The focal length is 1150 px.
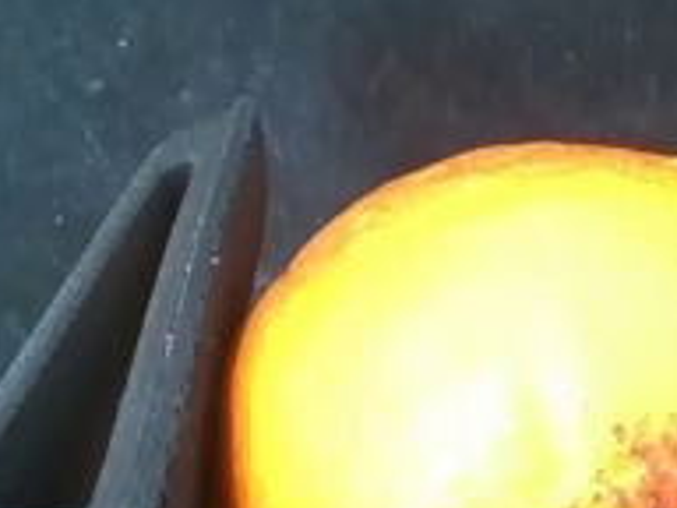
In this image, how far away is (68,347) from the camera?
105 millimetres

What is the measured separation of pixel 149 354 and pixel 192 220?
18mm

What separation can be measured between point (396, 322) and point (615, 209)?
22 millimetres

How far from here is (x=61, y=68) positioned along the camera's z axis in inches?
5.98

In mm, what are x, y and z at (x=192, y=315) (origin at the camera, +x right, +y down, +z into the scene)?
(-13, 5, 104)

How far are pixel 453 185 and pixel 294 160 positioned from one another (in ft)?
0.153

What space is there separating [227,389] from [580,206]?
0.036 meters

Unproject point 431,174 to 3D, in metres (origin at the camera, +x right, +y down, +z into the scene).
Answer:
(0.009, -0.008, 0.110)

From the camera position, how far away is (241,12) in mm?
148

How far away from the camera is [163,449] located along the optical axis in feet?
0.300

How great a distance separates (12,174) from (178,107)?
0.93 inches

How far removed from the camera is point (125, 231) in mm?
117

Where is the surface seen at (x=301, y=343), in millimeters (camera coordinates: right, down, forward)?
(-3, 8, 100)

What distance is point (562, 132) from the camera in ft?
0.473

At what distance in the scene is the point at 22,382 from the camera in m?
0.101

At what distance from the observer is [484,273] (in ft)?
0.308

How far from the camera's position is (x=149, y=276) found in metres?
0.115
